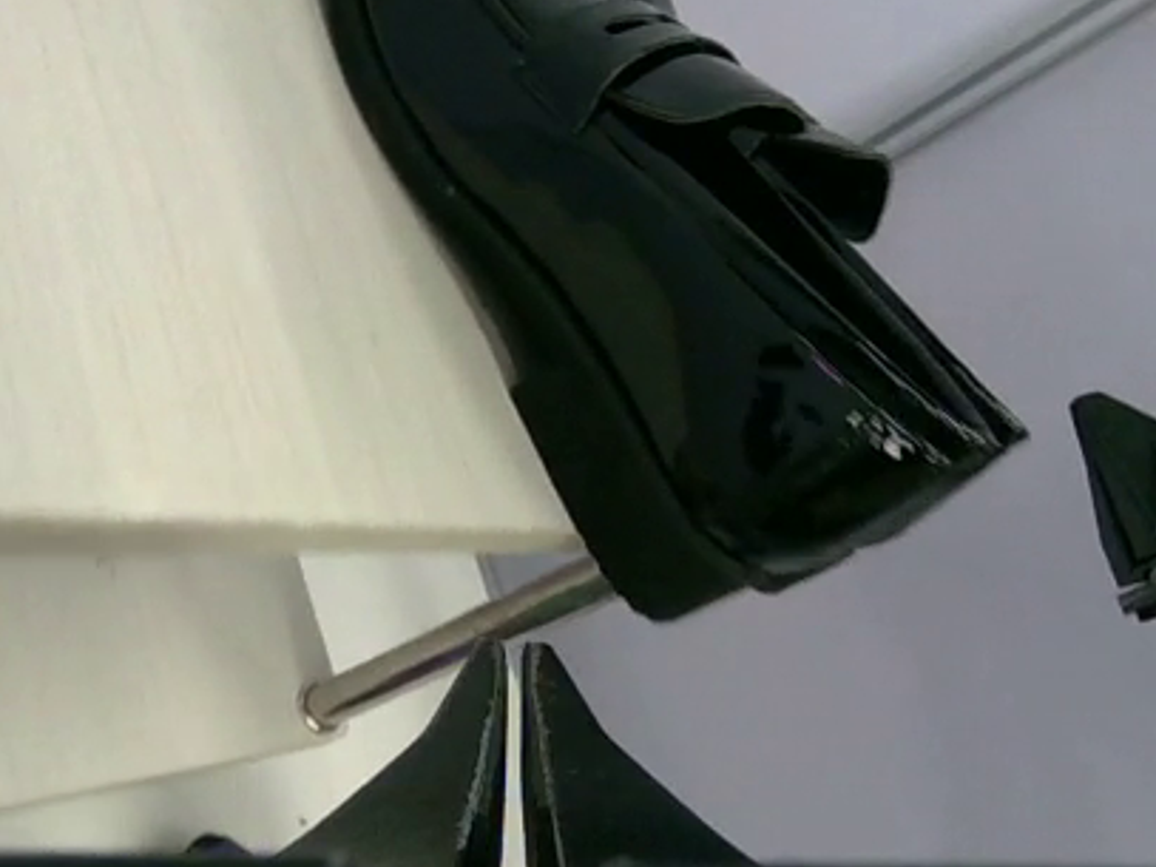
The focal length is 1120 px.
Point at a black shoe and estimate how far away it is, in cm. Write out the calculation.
Pixel: (640, 206)
Edges: (469, 269), (793, 103)
Size in pixels = sqrt((793 - 469)^2 + (269 - 103)^2) = 364 px
Actual size ≈ 10.2 cm
Distance from the camera = focal length * actual size / size in pixels = 1120 * 10.2 / 364 = 31.4 cm
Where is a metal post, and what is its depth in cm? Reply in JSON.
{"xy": [572, 589], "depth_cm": 50.7}
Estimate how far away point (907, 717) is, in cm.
81.8
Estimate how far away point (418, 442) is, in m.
0.28
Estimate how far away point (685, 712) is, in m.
0.91
